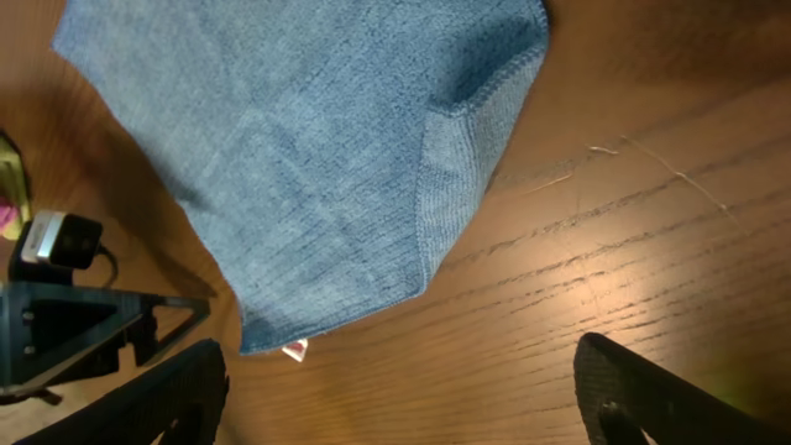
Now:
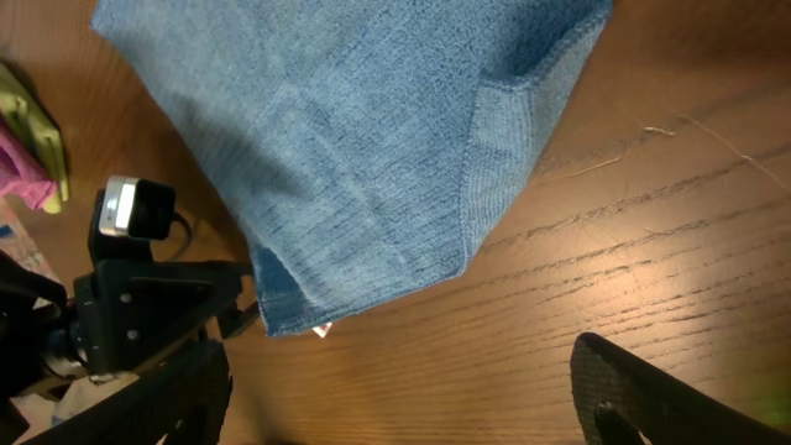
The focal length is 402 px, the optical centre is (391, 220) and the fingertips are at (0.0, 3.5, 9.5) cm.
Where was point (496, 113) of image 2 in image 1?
[440, 136]
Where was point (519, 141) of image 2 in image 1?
[463, 163]
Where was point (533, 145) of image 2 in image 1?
[476, 167]
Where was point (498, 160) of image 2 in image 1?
[447, 180]
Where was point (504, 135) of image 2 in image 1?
[449, 157]
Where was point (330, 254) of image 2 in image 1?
[300, 274]
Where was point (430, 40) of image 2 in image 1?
[388, 68]
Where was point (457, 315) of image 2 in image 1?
[428, 331]
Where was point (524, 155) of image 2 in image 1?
[469, 176]
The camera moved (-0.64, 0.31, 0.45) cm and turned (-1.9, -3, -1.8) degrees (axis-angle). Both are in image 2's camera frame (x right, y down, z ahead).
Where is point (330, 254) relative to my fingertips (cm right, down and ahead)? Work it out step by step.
In image 1: (300, 274)
Lens distortion: small
Corrected for the turn = (300, 274) rotated by (1.9, 3, 1.8) degrees = (321, 257)
Parallax in x = 321 - 330 = -9 px, too small to triangulate
Estimated depth ≈ 27.2 cm
Right of the camera = (x - centre x) · depth / focal length = (330 - 391) · 27.2 / 402 = -4.1 cm
Down from the camera = (y - centre y) · depth / focal length = (254 - 220) · 27.2 / 402 = 2.3 cm
From the fingertips = (right, down, depth) - fingertips = (-4.1, 2.3, 27.2) - (0.0, 3.5, 9.5) = (-4.1, -1.2, 17.7) cm
Would the fingertips close on that exact spot? no
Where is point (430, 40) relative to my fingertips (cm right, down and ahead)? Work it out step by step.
In image 1: (388, 68)
Lens distortion: small
Corrected for the turn = (388, 68) rotated by (1.9, 3, 1.8) degrees = (414, 53)
Parallax in x = 414 - 430 = -16 px
Pixels from centre = 414 - 391 = 23 px
Depth = (focal length · move right - pixels from centre · move ahead) / parallax = (402 · (-0.64) - 23 · 0.45) / (-16) = (-257.28 - 10.35) / (-16) = -267.63 / (-16) = 16.7 cm
Right of the camera = (x - centre x) · depth / focal length = (430 - 391) · 16.7 / 402 = 1.6 cm
Down from the camera = (y - centre y) · depth / focal length = (40 - 220) · 16.7 / 402 = -7.5 cm
From the fingertips = (right, down, depth) - fingertips = (1.6, -7.5, 16.7) - (0.0, 3.5, 9.5) = (1.6, -11.0, 7.2) cm
Would the fingertips close on that exact spot? no
